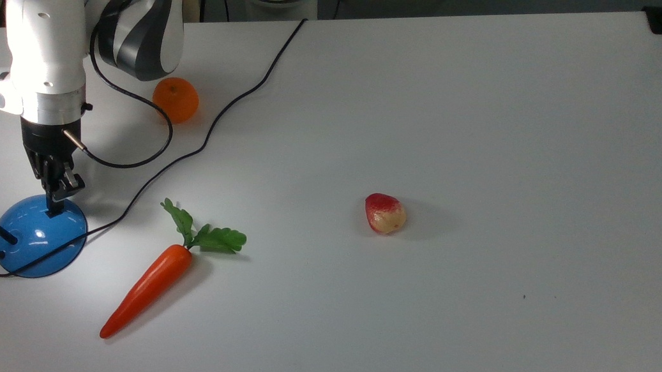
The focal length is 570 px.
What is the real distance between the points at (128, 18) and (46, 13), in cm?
10.2
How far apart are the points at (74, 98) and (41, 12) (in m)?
0.118
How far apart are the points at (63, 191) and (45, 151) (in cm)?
6.6
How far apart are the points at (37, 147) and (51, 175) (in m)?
0.060
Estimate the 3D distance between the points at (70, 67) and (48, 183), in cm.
20.0
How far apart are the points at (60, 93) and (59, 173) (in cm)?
13.2
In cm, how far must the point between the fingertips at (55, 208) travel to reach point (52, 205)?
2.0
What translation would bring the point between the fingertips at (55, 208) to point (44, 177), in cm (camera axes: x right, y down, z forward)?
0.6, -4.3, -4.8
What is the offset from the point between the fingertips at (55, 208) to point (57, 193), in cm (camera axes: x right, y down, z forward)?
2.8, -1.9, -5.6
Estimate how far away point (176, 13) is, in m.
0.740
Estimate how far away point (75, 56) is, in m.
0.691
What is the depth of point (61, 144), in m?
0.767
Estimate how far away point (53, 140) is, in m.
0.756
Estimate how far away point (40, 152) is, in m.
0.765
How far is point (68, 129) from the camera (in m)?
0.761
